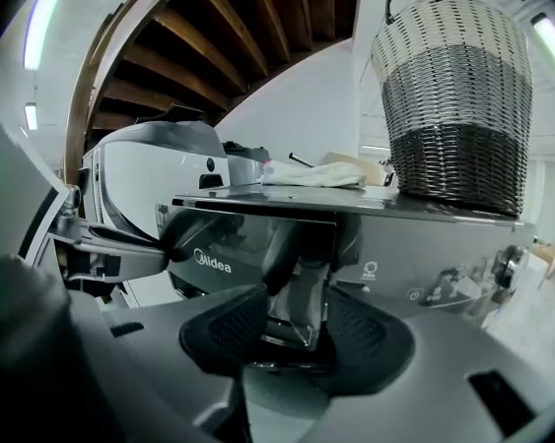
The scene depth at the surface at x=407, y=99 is 17 cm.
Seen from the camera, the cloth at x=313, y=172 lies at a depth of 36 cm.
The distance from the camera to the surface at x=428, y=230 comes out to 9 cm.
